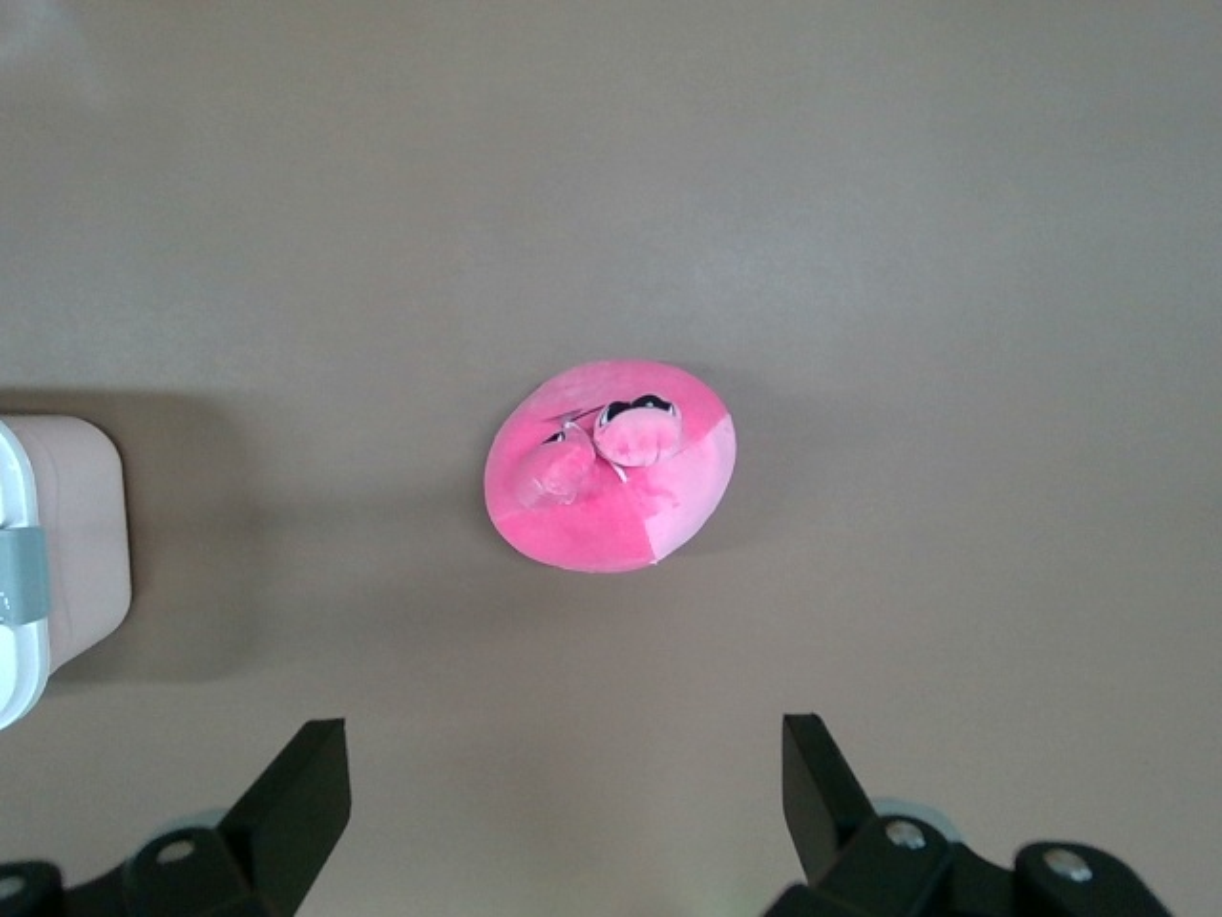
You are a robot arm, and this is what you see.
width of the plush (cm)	17.8
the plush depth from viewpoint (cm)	46.7
